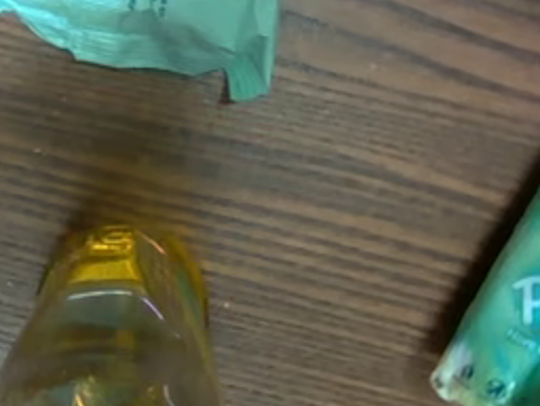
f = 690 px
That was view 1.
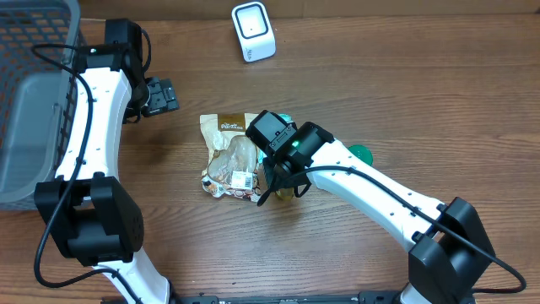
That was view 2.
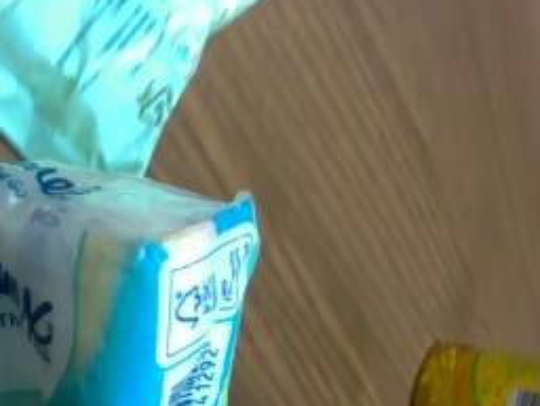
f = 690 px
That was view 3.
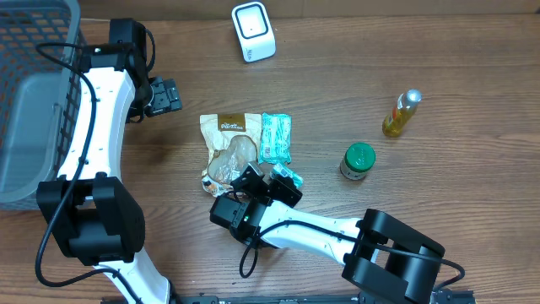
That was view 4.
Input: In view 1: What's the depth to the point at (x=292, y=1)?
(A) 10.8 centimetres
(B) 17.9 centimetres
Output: B
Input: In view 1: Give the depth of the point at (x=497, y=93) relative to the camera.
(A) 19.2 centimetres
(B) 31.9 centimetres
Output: A
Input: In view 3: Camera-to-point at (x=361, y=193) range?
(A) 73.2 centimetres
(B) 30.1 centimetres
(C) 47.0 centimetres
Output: B
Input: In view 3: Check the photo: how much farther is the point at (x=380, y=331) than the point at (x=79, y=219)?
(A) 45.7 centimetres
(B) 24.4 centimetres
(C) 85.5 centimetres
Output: B
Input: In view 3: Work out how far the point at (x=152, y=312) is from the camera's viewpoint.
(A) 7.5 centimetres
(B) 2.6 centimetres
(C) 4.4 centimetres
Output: A
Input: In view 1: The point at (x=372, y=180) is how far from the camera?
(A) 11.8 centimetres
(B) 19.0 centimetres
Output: B
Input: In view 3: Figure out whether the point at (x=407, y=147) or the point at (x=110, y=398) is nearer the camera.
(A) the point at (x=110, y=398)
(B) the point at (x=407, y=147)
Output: A
